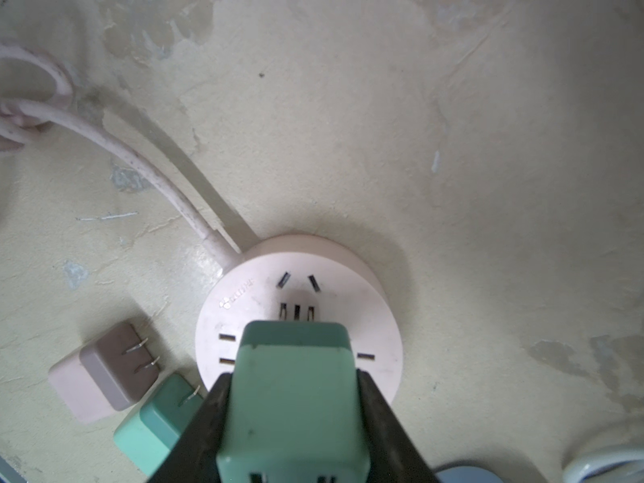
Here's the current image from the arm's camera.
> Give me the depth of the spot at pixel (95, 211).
about 0.144 metres
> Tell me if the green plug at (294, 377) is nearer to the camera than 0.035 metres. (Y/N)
N
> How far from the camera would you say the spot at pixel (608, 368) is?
about 0.161 metres
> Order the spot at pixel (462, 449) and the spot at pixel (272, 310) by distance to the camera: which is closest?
the spot at pixel (272, 310)
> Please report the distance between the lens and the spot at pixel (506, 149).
about 0.134 metres
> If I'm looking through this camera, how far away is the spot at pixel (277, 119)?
about 0.131 metres
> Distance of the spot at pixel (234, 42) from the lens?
about 0.123 metres
